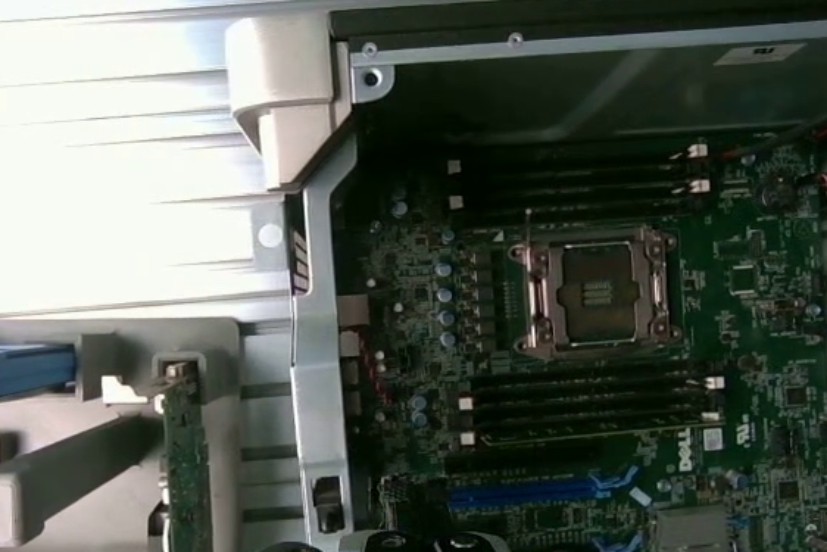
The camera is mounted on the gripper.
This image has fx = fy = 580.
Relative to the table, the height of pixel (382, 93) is 16 centimeters.
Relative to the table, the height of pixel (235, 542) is 0 centimeters.
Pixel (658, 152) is 2 centimeters above the table.
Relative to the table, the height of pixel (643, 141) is 2 centimeters.
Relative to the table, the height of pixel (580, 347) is 2 centimeters.
